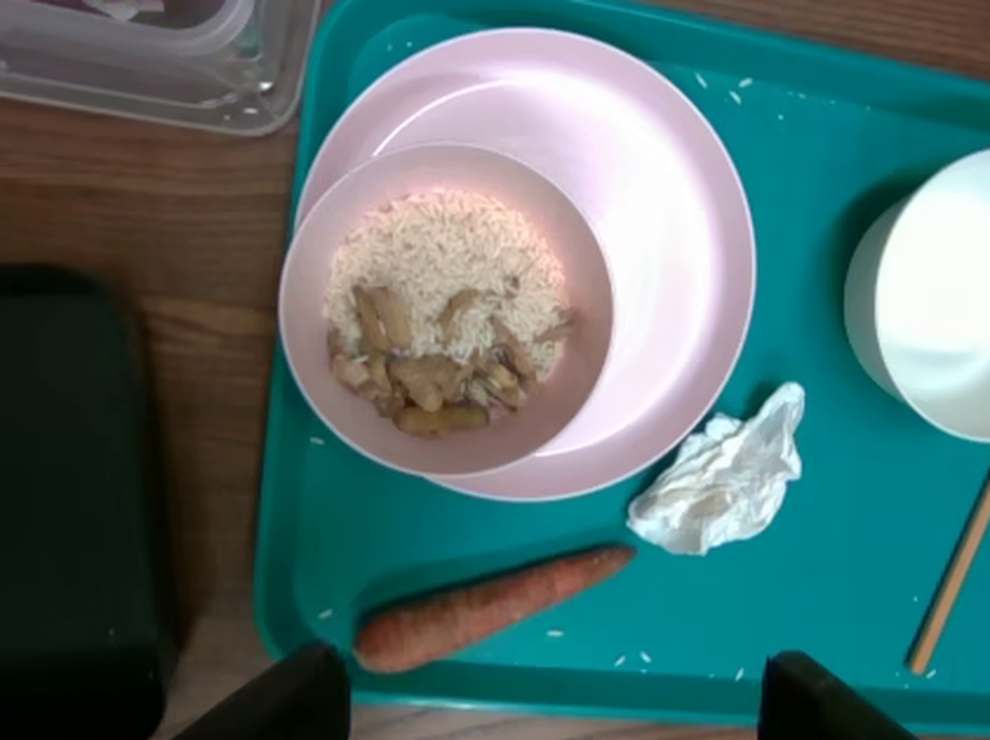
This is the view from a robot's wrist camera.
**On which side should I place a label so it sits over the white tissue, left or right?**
Right.

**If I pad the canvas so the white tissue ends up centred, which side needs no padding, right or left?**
Left.

